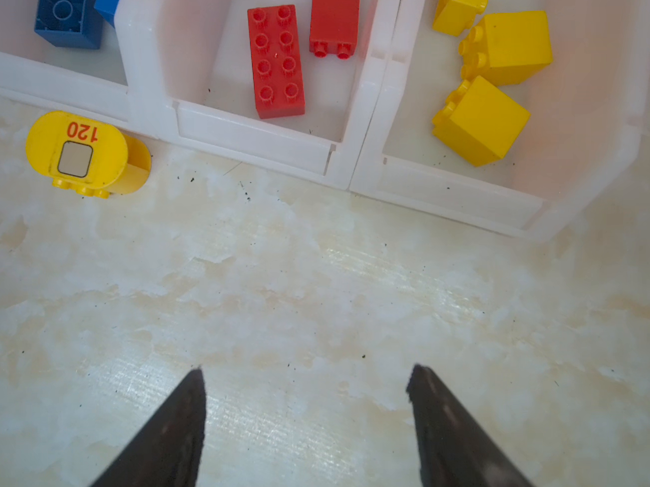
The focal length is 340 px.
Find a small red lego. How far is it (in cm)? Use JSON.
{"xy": [271, 23], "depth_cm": 21.9}
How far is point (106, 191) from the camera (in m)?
0.220
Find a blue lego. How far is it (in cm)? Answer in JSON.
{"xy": [68, 23], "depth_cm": 21.9}
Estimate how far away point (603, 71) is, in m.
0.166
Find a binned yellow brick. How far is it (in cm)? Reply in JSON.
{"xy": [481, 121], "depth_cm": 19.9}
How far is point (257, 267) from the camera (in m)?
0.227
